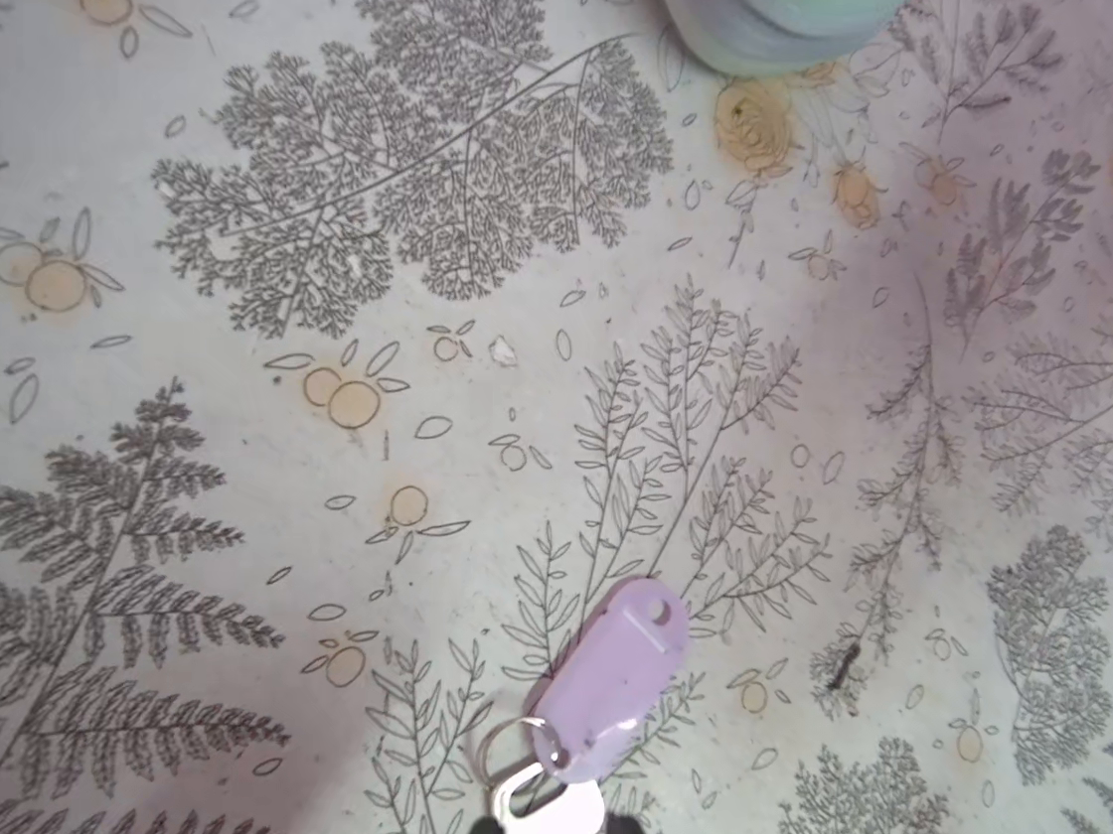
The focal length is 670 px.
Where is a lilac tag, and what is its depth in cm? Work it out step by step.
Pixel: (624, 661)
Edges: (569, 655), (652, 708)
Span in pixels = √((652 − 569)² + (708 − 655)²) = 98 px
Actual span ≈ 2.3 cm
Distance = focal length × actual span ÷ span in pixels = 670 × 2.3 ÷ 98 = 15.7 cm
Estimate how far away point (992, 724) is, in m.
0.19
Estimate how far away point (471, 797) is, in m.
0.14
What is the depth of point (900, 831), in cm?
17.7
